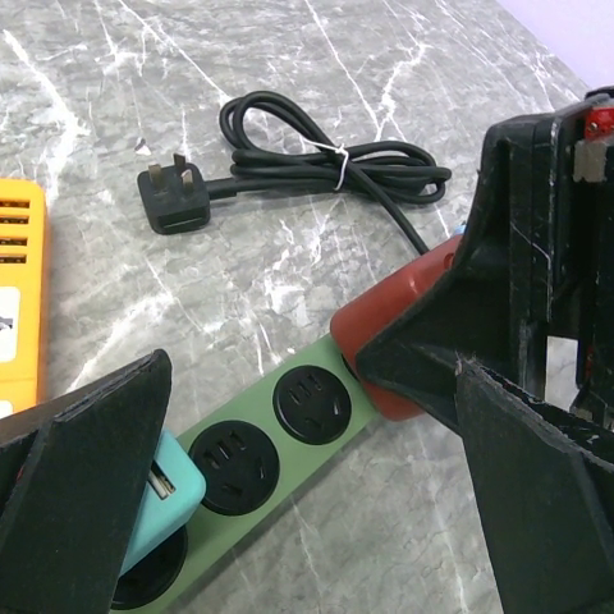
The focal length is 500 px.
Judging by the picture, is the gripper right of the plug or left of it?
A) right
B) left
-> A) right
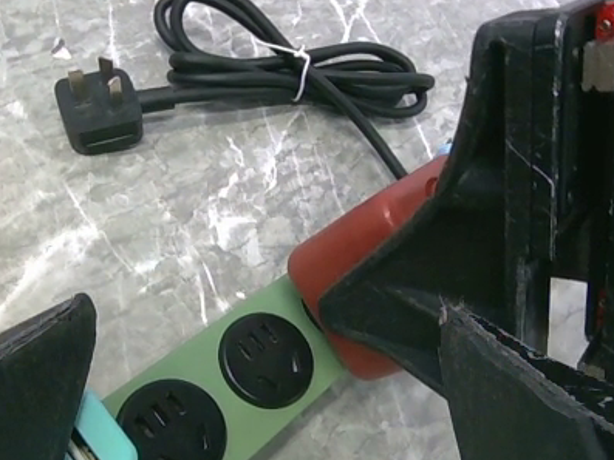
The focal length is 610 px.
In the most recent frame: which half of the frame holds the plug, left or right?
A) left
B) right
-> A) left
